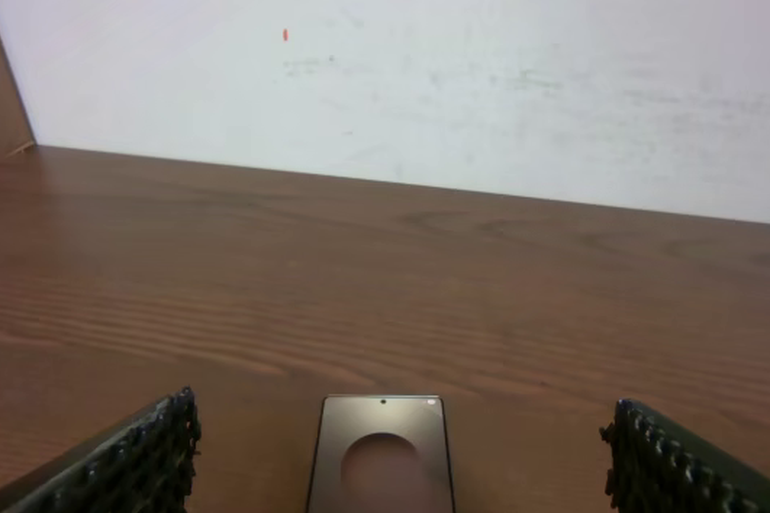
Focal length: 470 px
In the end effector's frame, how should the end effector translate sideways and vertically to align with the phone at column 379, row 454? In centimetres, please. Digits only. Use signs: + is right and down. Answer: -1.9, 15.2
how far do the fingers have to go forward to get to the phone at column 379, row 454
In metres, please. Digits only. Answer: 0.126
